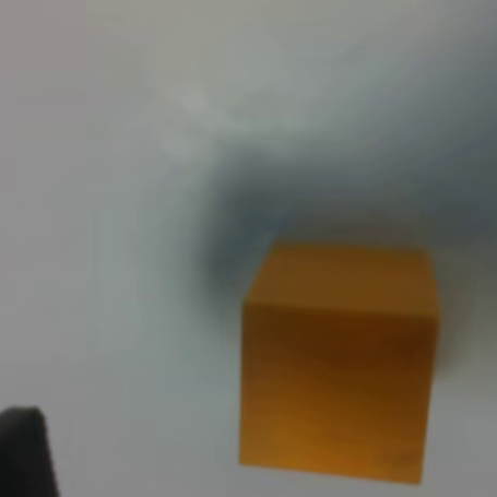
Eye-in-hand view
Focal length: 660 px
the orange cube breadth: 0.040m
distance from camera to the orange cube: 0.137m
